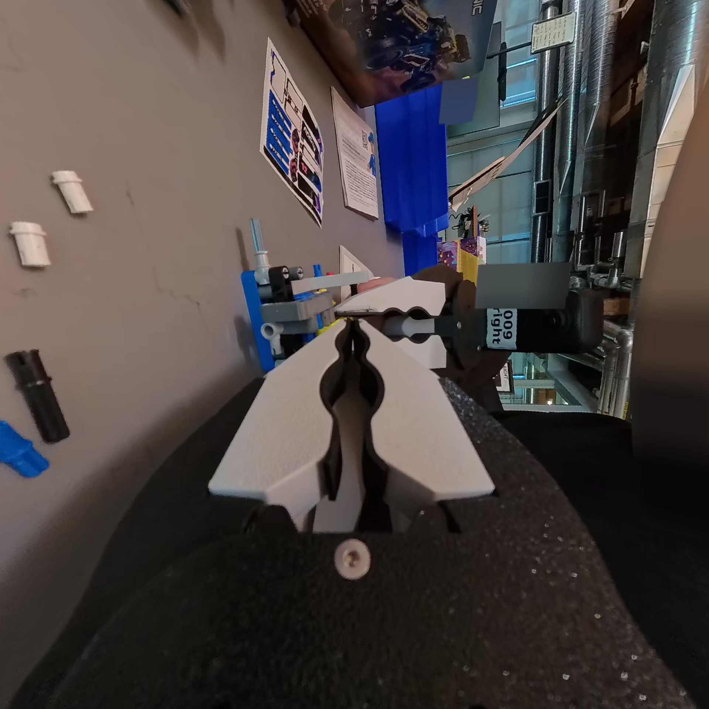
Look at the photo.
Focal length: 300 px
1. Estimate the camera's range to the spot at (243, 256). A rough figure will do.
15 centimeters
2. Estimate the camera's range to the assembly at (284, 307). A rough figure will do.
13 centimeters
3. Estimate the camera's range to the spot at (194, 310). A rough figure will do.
12 centimeters
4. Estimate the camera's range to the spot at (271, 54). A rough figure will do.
18 centimeters
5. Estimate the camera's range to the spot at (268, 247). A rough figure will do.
17 centimeters
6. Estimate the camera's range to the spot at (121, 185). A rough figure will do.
10 centimeters
